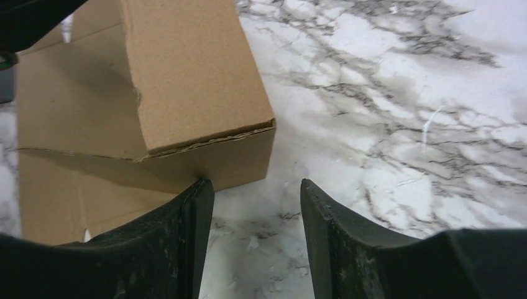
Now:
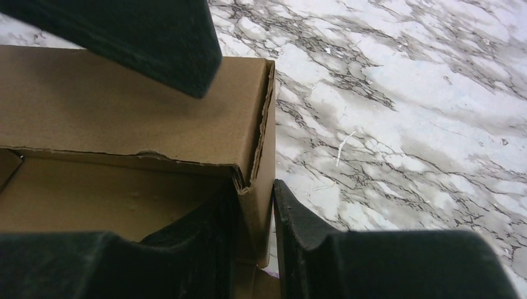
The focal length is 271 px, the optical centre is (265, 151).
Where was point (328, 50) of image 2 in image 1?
[394, 10]
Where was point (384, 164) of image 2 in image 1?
[490, 141]
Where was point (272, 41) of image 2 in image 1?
[324, 16]
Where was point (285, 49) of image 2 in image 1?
[341, 21]
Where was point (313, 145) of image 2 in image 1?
[389, 131]
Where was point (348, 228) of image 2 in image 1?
[449, 229]
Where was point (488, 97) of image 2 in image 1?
out of view
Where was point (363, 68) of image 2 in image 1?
[445, 20]
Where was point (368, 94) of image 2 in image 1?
[456, 53]
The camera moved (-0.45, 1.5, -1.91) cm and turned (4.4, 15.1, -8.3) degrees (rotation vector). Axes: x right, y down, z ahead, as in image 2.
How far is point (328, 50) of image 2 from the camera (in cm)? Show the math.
Same point in image 1: (394, 10)
Lens distortion: small
With the camera's turn undone = (394, 10) rotated by (-4.4, -15.1, 8.3) degrees = (327, 59)
Parallax in y = 59 − 50 = 9 px, too small to triangulate
Estimated depth ≈ 28.0 cm
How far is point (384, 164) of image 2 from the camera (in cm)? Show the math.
Same point in image 1: (490, 141)
Lens distortion: small
With the camera's turn undone = (490, 141) rotated by (-4.4, -15.1, 8.3) degrees = (388, 185)
Parallax in y = 185 − 164 = 21 px
Pixels from centre = 185 − 151 = 34 px
Depth = (focal length × move down − pixels from centre × move ahead) ÷ parallax = (271 × 1.5 − 34 × (-1.91)) ÷ 21 = (406.5 − (-64.94)) ÷ 21 = 471.44 ÷ 21 = 22.4 cm
